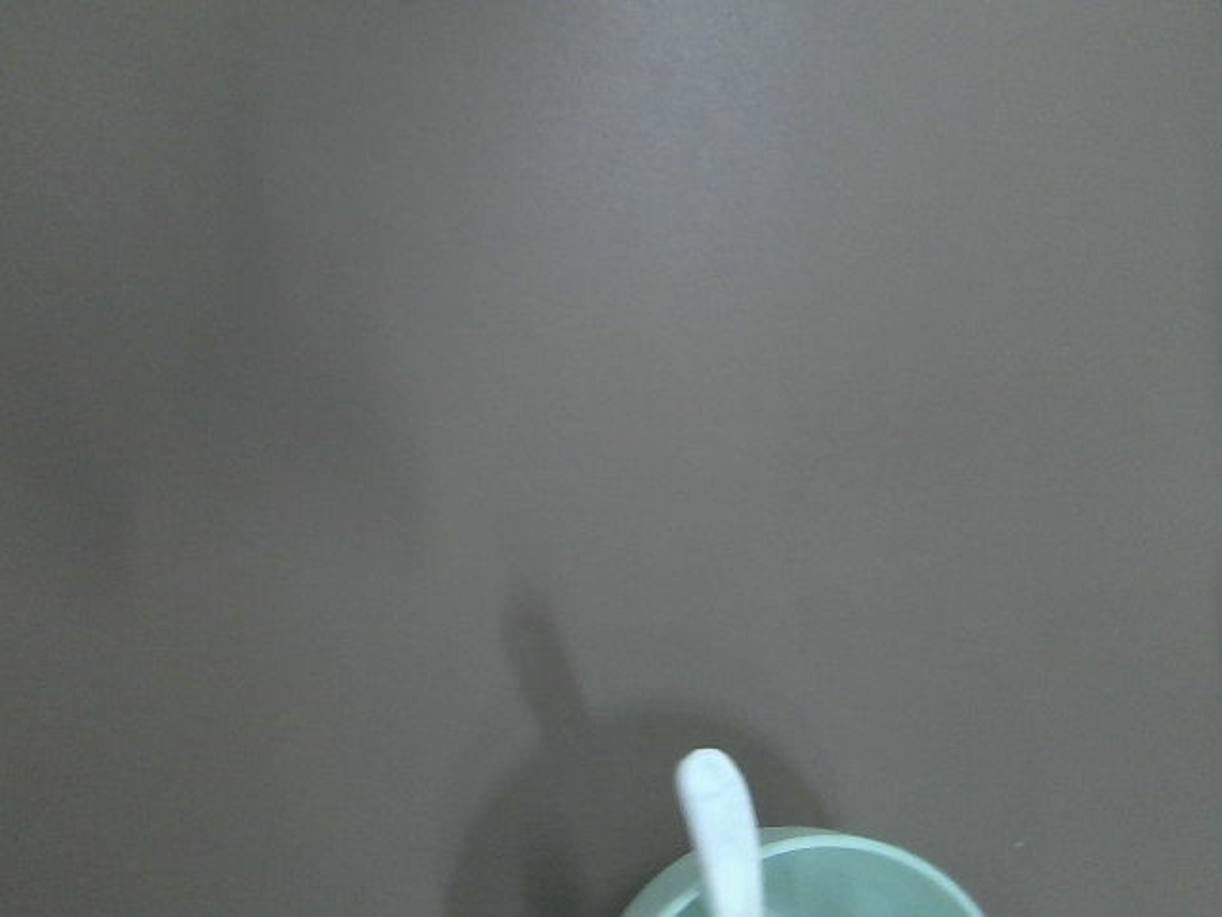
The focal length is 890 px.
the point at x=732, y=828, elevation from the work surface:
6.7cm
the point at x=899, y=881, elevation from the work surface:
4.2cm
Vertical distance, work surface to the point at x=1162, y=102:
0.0cm
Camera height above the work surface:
28.1cm
